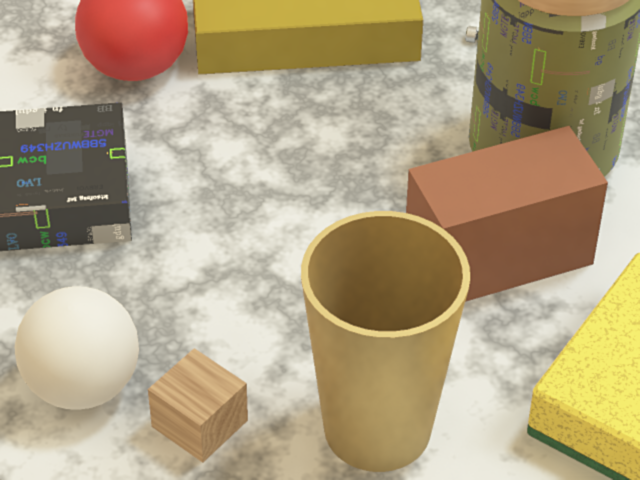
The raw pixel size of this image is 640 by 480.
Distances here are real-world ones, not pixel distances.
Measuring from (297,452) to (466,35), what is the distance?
0.300 metres

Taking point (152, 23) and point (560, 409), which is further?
point (152, 23)

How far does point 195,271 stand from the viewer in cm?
89.5

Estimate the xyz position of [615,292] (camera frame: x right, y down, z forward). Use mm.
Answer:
(140, 25, 842)

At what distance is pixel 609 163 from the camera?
0.929 metres

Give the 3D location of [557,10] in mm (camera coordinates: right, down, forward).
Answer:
(112, -108, 840)

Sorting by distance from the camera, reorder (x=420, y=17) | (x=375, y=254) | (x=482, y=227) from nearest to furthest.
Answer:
(x=375, y=254), (x=482, y=227), (x=420, y=17)

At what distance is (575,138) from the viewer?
0.877 meters

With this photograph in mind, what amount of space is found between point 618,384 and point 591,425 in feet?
0.083

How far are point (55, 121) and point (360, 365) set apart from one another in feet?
0.864

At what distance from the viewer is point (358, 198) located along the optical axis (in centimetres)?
93.0

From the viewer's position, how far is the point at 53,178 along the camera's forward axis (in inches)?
35.31

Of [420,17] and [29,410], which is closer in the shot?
[29,410]

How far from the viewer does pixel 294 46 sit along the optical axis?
3.231 ft

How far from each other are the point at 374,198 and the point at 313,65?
0.106m

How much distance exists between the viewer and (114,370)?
80.6cm

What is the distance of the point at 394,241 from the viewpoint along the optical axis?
2.560 ft

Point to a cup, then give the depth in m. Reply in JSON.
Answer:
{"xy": [378, 368], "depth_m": 0.744}
